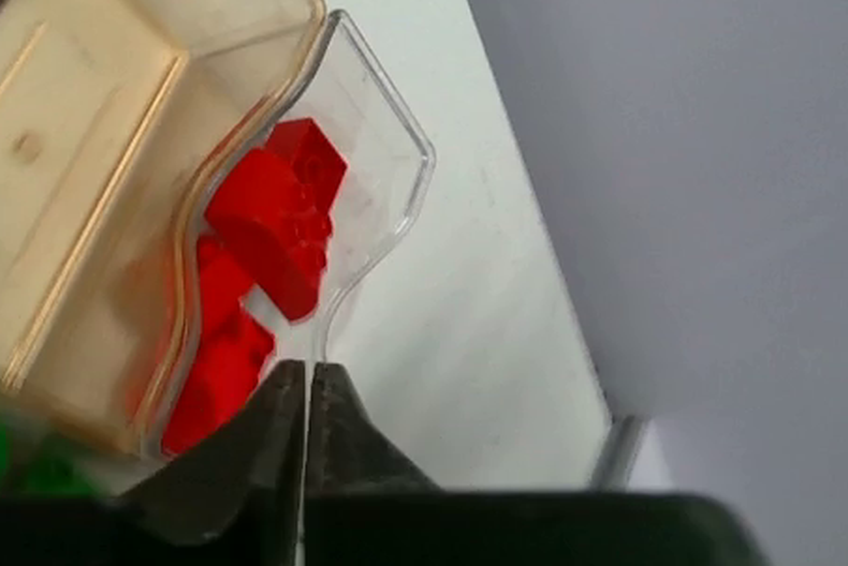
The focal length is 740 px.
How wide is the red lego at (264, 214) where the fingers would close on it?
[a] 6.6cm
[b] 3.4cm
b

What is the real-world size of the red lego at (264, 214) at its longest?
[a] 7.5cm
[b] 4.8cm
b

